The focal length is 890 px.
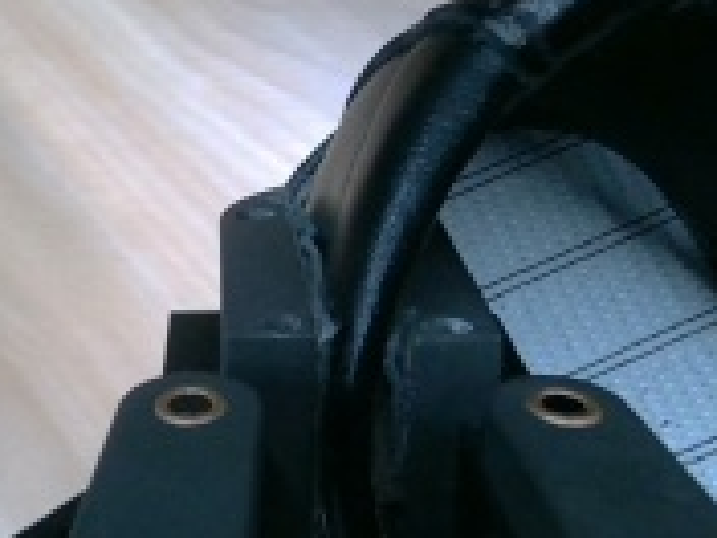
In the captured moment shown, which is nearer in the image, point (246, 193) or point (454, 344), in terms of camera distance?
point (454, 344)

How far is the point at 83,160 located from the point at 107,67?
0.032 metres

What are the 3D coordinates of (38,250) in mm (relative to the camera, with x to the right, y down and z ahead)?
(-90, -5, 240)

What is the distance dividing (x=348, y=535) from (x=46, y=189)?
7.50 inches

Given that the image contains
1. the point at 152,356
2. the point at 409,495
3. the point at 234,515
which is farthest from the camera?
the point at 152,356

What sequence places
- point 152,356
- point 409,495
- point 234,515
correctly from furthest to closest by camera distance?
point 152,356 → point 409,495 → point 234,515

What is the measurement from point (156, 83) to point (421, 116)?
18.5 centimetres

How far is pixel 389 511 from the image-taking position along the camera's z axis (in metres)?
0.085

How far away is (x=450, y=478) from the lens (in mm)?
82

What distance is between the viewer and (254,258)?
0.090m

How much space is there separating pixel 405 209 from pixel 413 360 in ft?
0.048

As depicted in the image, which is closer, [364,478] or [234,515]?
[234,515]

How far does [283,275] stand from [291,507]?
2.2cm

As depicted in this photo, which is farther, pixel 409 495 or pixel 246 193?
pixel 246 193

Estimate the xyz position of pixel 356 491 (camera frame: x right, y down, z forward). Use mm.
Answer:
(0, 21, 85)

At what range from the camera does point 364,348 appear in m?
0.083

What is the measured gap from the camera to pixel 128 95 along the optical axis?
0.831 feet

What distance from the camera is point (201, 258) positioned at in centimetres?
22.9

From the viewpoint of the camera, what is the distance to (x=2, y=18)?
0.904 feet

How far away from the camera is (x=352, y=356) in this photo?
3.27 inches

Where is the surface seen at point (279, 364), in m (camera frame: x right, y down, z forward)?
(-0.007, 0.008, 0.078)

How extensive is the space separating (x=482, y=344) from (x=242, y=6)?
0.202 metres

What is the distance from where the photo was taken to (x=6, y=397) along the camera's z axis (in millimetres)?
226
